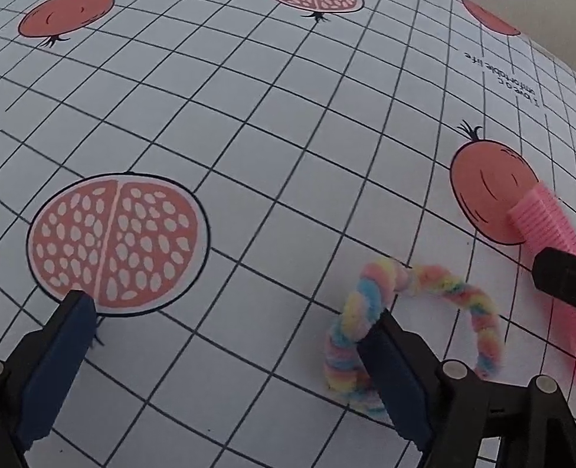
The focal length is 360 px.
### Estimate how far from the lens the spot at x=52, y=116 is.
14.1 cm

### How far does the spot at x=506, y=104 lie from the point of view of this shot?
19.7 cm

### Estimate the true distance between the spot at x=441, y=77 and the spot at x=317, y=131.
10.2 cm

### Which object, the spot at x=397, y=18 or the spot at x=317, y=131, has more distance to the camera?
the spot at x=397, y=18

### What's the distance to the spot at x=441, y=77 from the camera position?
19.4 cm

### The spot at x=503, y=212 vs the spot at x=132, y=320, which is nearer the lens?
the spot at x=132, y=320

